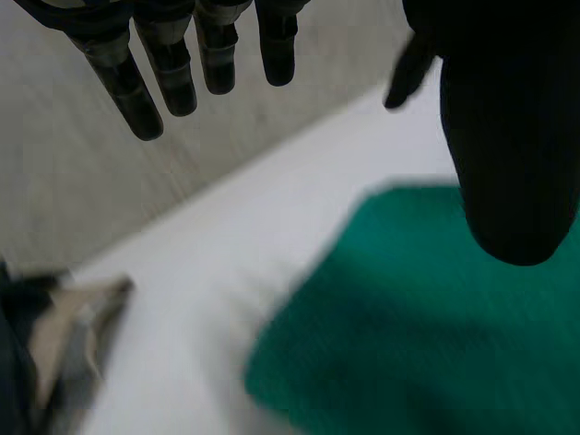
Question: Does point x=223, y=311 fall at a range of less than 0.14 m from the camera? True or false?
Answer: False.

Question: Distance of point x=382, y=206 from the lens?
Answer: Roughly 33 cm.

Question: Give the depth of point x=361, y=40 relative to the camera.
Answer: Around 79 cm.

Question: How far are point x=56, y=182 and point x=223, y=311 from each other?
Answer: approx 43 cm

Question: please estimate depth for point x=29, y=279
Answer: That's 32 cm.

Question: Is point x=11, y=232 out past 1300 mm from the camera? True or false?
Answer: False.

